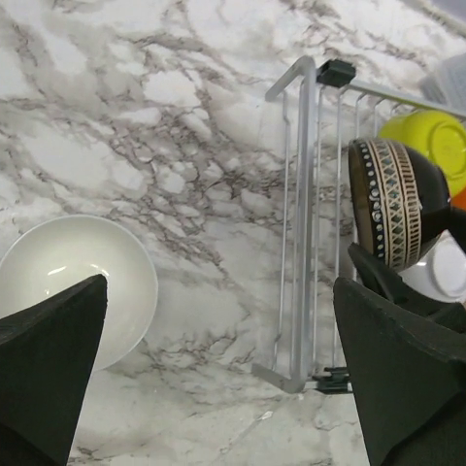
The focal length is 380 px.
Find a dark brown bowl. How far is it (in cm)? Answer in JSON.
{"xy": [399, 189], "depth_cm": 25.1}
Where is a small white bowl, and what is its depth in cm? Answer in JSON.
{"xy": [444, 276], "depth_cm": 36.2}
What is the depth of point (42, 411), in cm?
10.0
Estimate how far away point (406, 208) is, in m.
0.251
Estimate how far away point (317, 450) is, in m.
0.408
